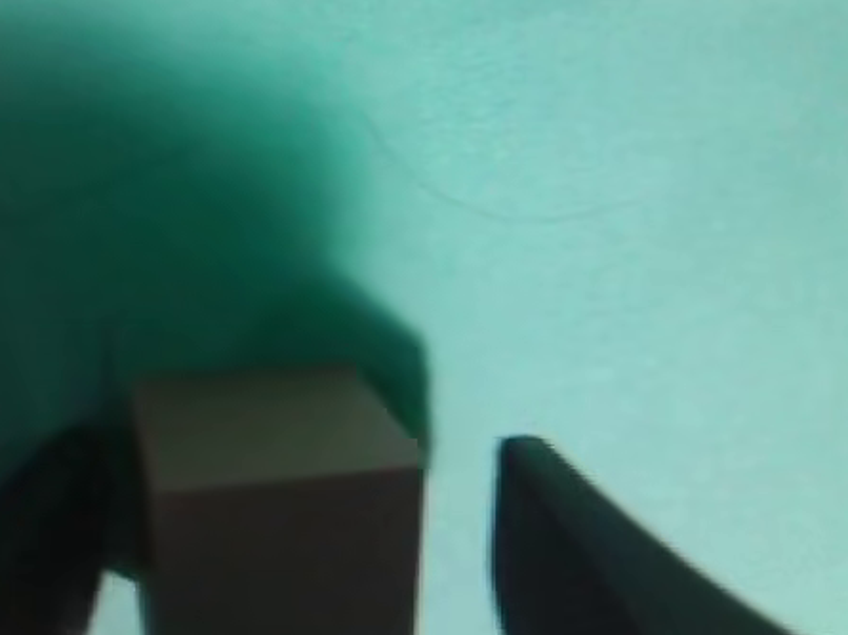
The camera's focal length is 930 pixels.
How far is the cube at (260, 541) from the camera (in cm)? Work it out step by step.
Real size: about 3.0 cm
Endpoints: (149, 546), (419, 535)
Size in pixels = sqrt((419 - 149)^2 + (546 - 535)^2) = 270 px
Distance = focal length * real size / size in pixels = 930 * 3.0 / 270 = 10.3 cm
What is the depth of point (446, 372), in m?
0.13
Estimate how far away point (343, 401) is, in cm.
11.7
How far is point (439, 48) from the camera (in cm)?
12.2
